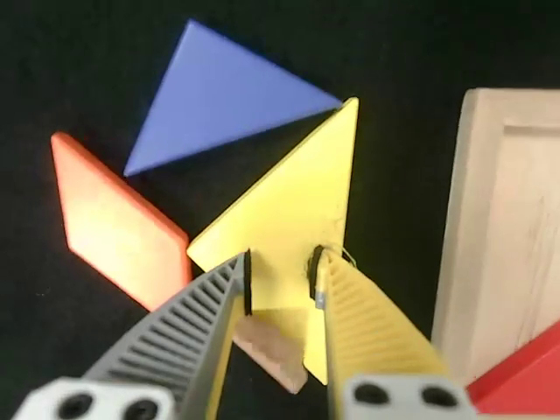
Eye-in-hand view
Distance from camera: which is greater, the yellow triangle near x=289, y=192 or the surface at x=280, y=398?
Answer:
the surface at x=280, y=398
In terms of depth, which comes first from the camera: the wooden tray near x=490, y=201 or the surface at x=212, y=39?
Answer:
the surface at x=212, y=39
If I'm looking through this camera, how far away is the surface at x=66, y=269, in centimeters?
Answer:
13.2 cm
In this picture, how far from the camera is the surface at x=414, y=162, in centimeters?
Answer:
12.5 cm
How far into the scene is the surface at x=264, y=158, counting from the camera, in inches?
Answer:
4.9 in
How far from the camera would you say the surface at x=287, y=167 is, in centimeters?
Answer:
12.1 cm
